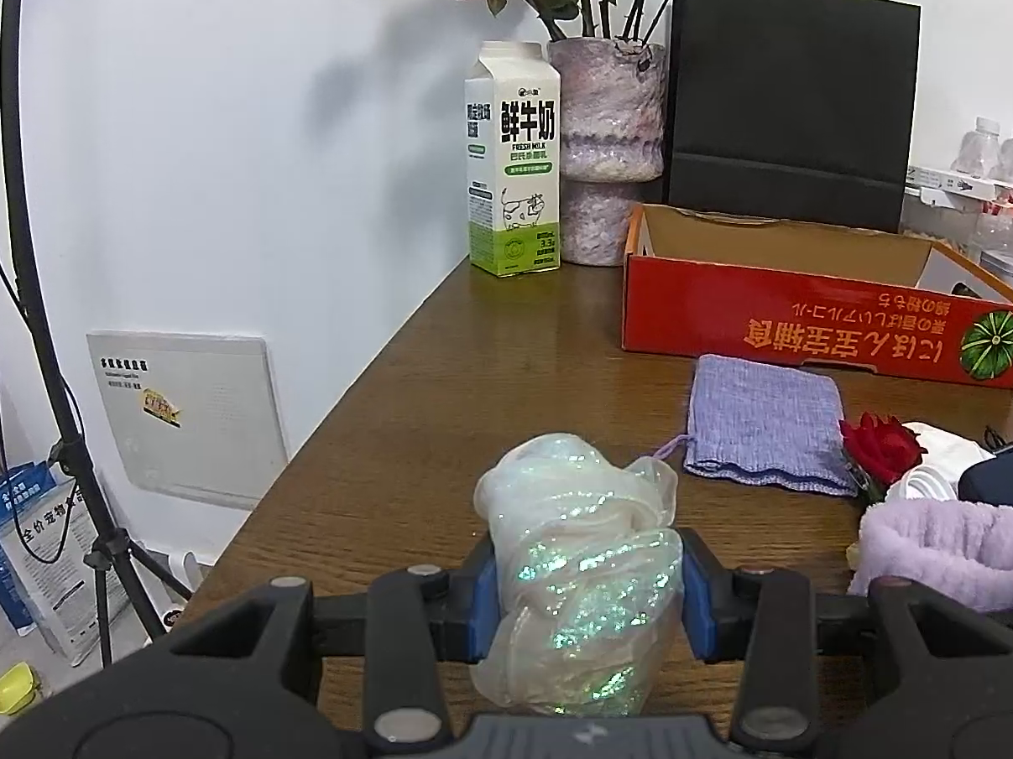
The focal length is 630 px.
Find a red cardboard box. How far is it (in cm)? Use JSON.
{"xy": [728, 285], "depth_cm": 41.9}
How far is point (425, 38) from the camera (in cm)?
66.3
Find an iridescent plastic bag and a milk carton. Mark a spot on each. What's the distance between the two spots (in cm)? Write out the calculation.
Iridescent plastic bag: at (584, 539), depth ≈ 12.6 cm
Milk carton: at (514, 85), depth ≈ 53.6 cm
Difference in the image plane ≈ 32.3 cm
Depth difference = 53.6 - 12.6 = 41.0 cm
Straight-line distance = sqrt(difference in the image plane^2 + depth difference^2) = sqrt(32.3^2 + 41.0^2) = 52.2 cm
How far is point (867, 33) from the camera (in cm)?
52.5
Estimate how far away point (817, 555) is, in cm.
26.0
